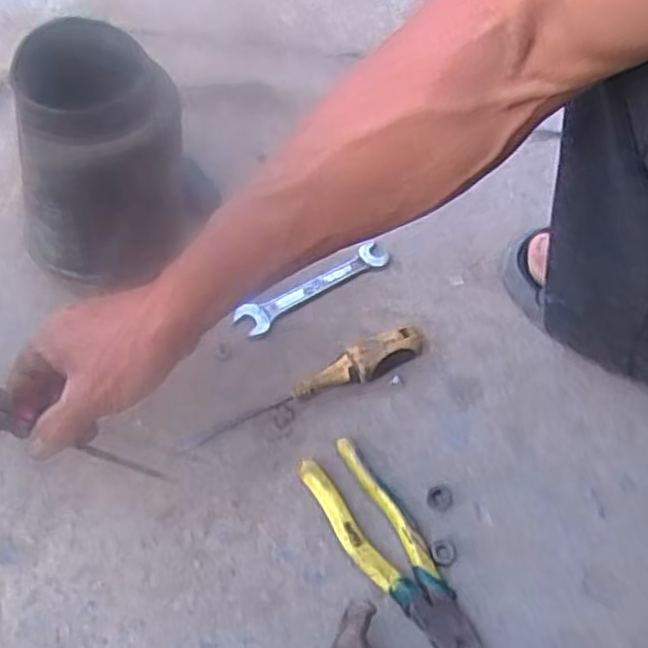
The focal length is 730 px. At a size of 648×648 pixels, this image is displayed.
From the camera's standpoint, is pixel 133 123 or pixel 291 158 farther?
pixel 133 123

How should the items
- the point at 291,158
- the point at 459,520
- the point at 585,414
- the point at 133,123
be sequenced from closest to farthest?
the point at 291,158, the point at 133,123, the point at 459,520, the point at 585,414

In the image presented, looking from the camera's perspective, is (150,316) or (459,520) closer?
(150,316)

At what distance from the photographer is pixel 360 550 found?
532 mm

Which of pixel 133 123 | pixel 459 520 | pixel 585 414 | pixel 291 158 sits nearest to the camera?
pixel 291 158

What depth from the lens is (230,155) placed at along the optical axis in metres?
0.706

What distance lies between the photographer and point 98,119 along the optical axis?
502 mm

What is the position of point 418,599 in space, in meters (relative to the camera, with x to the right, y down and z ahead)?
(0.067, 0.197, 0.526)

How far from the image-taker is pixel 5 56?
0.724 meters

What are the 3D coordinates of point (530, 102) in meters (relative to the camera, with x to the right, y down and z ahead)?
(0.103, -0.111, 0.380)

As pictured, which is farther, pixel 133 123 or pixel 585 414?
pixel 585 414

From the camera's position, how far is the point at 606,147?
0.468 metres

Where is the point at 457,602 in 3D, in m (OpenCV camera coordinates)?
(0.095, 0.201, 0.532)

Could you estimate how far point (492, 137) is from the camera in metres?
0.390

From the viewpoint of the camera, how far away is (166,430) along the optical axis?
1.849 ft

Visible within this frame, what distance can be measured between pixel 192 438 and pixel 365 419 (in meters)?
0.141

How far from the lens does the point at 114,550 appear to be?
1.715 feet

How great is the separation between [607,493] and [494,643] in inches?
6.24

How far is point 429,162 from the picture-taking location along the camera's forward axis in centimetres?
39.4

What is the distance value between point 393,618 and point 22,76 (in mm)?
452

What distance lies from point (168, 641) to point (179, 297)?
252 mm

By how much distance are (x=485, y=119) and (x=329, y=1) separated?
18.13 inches

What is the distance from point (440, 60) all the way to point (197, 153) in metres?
0.381
